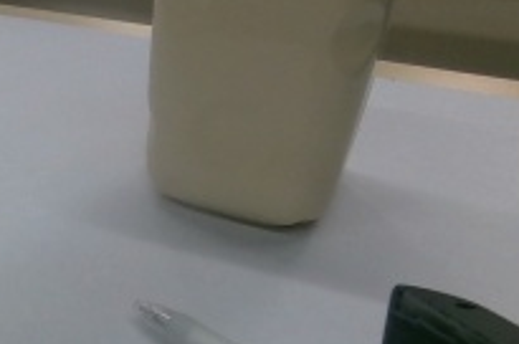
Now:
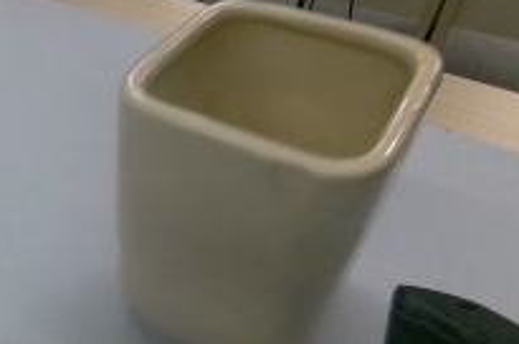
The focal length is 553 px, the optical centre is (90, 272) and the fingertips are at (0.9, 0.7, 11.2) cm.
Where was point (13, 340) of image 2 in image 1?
[50, 228]
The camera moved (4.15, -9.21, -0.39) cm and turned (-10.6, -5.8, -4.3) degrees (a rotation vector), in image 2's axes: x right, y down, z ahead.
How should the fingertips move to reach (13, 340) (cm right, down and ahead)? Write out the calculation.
Match in image 1: (50, 228)
Lens distortion: small
Without the rotation = (50, 228) rotated by (10.6, 5.8, 4.3) degrees = (113, 122)
Parallax in y = 122 - 340 = -218 px
Pixels from centre = 122 - 272 = -150 px
Depth = (focal length * move down - pixels from centre * move ahead) / parallax = (553 * (-9.21) - (-150) * (-0.39)) / (-218) = (-5093.13 - 58.5) / (-218) = -5151.63 / (-218) = 23.6 cm
Right of the camera = (x - centre x) * depth / focal length = (13 - 90) * 23.6 / 553 = -3.3 cm
Down from the camera = (y - centre y) * depth / focal length = (340 - 272) * 23.6 / 553 = 2.9 cm
Offset = (right, down, depth) - fingertips = (-3.3, 2.9, 23.6) - (0.9, 0.7, 11.2) = (-4.2, 2.2, 12.4) cm
Between the fingers? no
